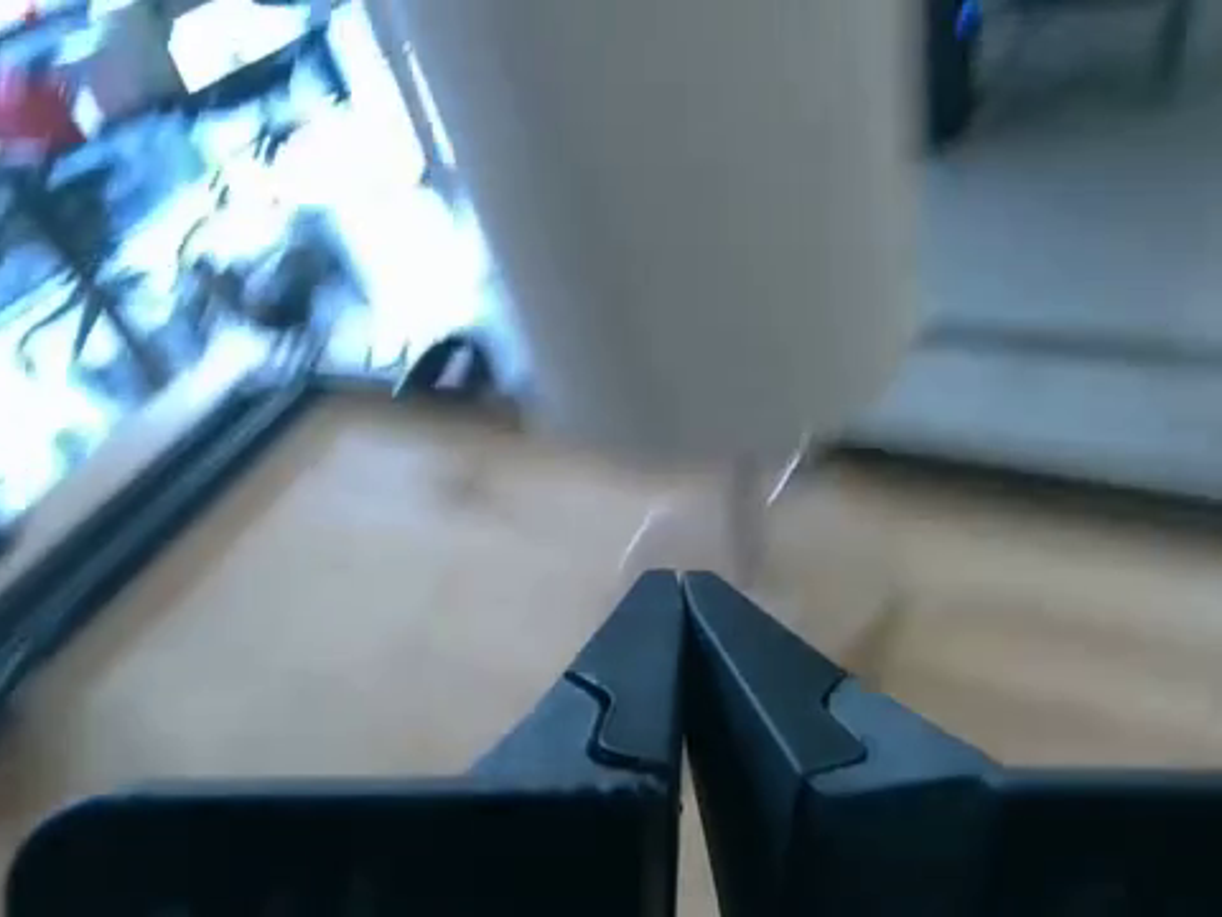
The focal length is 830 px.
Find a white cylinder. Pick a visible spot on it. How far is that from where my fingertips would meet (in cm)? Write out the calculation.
Where the fingertips would meet: at (690, 603), depth ≈ 10.9 cm
White cylinder: at (683, 128), depth ≈ 21.3 cm
Ahead = object depth − fingertip depth = 21.3 − 10.9 = 10.4 cm
Right of the fingertips ≈ 0.8 cm
Down from the fingertips ≈ -10.4 cm
Total distance = √(ahead² + right² + down²) = √(10.4² + 0.8² + (-10.4)²) = 14.7 cm
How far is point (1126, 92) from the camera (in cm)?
270.9
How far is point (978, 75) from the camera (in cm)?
304.8
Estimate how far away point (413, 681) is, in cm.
45.2
